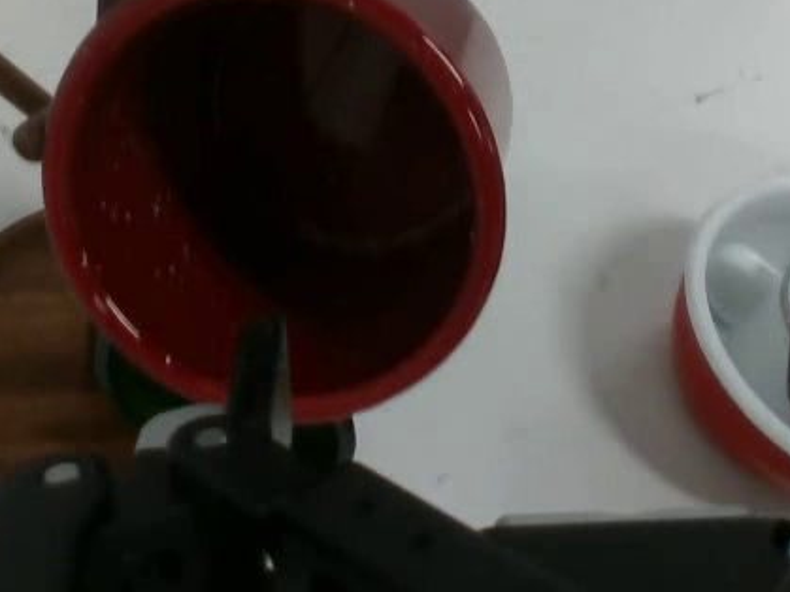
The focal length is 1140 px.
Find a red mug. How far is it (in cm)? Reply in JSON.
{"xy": [281, 125], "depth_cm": 31.1}
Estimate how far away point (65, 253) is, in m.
0.242
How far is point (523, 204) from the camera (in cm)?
56.5
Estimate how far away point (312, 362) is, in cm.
26.3
